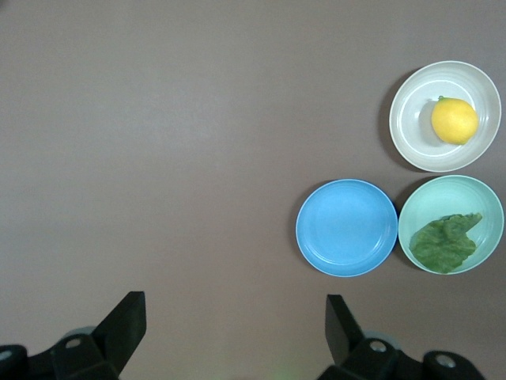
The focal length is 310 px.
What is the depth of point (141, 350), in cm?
68.2
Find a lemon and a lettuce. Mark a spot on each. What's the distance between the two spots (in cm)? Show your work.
Lemon: at (455, 120), depth ≈ 51.9 cm
Lettuce: at (448, 243), depth ≈ 58.9 cm
Difference across the image ≈ 22.3 cm
Depth difference = 58.9 - 51.9 = 7.0 cm
Distance = sqrt(difference across the image^2 + depth difference^2) = sqrt(22.3^2 + 7.0^2) = 23.4 cm
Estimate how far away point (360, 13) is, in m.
0.555
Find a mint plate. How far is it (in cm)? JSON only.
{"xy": [443, 195], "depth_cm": 58.7}
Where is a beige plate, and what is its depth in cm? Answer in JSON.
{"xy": [411, 134], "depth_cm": 57.5}
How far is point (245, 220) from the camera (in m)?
0.625
